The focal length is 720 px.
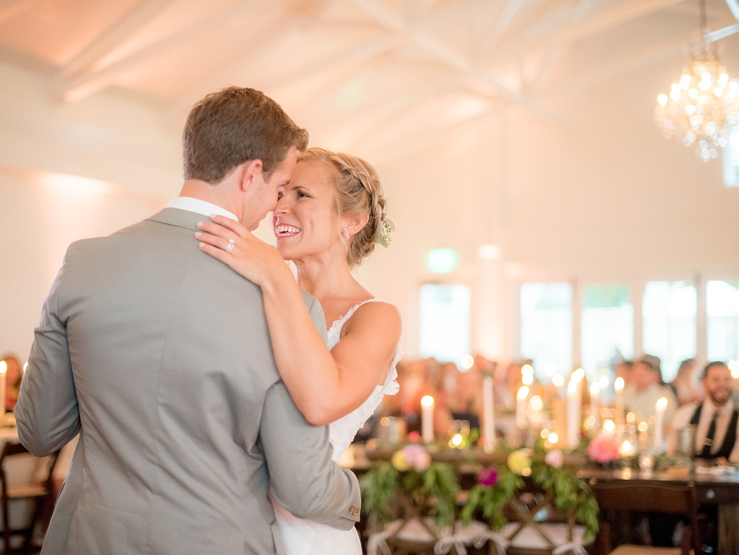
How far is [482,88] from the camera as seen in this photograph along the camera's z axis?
1107 cm

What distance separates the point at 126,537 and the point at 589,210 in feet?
35.8

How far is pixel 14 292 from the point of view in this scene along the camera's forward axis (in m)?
7.59

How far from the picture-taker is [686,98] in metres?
6.66

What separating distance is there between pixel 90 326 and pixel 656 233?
10786 millimetres

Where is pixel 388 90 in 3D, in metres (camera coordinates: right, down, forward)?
(0.25, -2.51, 9.69)

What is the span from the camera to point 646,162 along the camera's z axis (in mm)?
11073

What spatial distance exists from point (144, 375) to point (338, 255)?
829mm

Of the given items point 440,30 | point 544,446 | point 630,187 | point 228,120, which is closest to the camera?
point 228,120

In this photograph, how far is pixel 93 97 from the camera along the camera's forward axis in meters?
7.68

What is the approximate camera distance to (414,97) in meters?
9.59

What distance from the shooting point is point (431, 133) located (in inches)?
452

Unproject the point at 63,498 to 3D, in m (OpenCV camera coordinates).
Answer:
(-0.60, 0.43, 1.41)

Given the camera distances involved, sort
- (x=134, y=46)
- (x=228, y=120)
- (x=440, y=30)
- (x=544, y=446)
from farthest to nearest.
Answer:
(x=440, y=30)
(x=134, y=46)
(x=544, y=446)
(x=228, y=120)

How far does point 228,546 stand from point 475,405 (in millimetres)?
6171

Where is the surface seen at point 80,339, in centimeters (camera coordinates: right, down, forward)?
(-53, 11, 131)

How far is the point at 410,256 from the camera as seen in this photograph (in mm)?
12484

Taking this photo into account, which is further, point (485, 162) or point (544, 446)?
point (485, 162)

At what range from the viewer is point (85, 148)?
25.2 ft

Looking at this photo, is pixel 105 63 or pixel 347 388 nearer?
pixel 347 388

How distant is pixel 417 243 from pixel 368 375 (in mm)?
10991

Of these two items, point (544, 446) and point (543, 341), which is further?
point (543, 341)

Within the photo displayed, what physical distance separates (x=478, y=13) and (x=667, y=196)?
4186 mm
